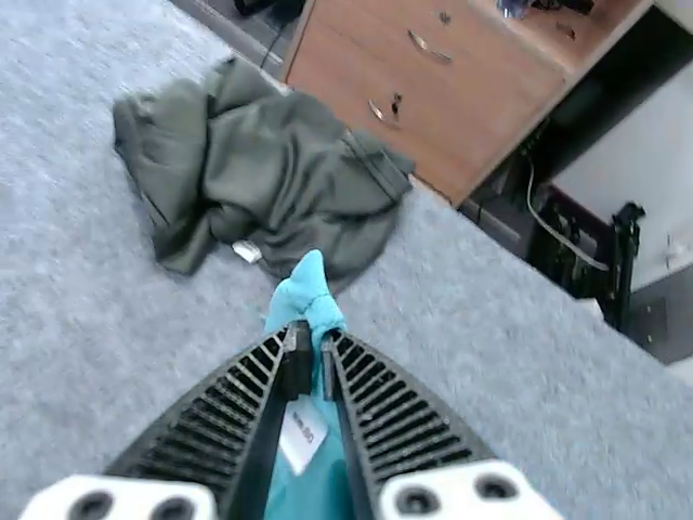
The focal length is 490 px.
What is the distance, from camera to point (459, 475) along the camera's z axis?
75 millimetres

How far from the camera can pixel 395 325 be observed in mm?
340

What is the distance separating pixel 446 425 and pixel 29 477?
204 mm

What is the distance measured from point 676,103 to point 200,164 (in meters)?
1.097

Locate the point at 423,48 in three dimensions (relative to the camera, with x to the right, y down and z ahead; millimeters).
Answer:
(163, -373, 891)

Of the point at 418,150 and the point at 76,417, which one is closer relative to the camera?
the point at 76,417

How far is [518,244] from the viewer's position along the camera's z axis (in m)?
1.243

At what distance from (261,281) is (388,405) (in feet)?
0.749

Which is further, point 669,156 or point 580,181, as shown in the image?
point 580,181

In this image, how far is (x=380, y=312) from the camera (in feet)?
1.120

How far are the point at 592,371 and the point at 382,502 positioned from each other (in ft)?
1.227

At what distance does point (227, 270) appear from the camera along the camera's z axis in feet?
1.028

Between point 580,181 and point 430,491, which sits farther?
point 580,181

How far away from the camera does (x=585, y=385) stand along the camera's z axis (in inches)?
14.80

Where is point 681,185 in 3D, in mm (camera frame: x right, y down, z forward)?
(696, -139, 988)

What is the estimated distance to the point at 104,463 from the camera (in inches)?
8.77

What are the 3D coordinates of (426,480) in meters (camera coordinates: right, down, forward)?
(0.014, 0.034, 0.074)

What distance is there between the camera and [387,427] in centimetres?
9.2

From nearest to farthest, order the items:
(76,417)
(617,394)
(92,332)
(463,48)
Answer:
(76,417)
(92,332)
(617,394)
(463,48)

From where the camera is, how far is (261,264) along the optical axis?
0.323 m

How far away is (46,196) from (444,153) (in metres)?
0.862

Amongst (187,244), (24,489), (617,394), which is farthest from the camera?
(617,394)

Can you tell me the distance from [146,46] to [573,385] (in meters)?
0.418
